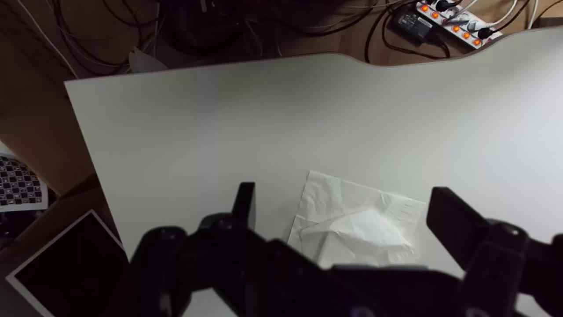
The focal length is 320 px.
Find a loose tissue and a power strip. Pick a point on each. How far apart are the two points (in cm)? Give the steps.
Loose tissue: at (352, 220), depth ≈ 58.1 cm
Power strip: at (457, 28), depth ≈ 122.3 cm
Difference in the image plane ≈ 81.0 cm
Depth difference = 122.3 - 58.1 = 64.2 cm
Distance = sqrt(difference in the image plane^2 + depth difference^2) = sqrt(81.0^2 + 64.2^2) = 103.4 cm
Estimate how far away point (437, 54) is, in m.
1.278
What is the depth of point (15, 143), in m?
1.110
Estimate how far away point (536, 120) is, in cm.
50.5
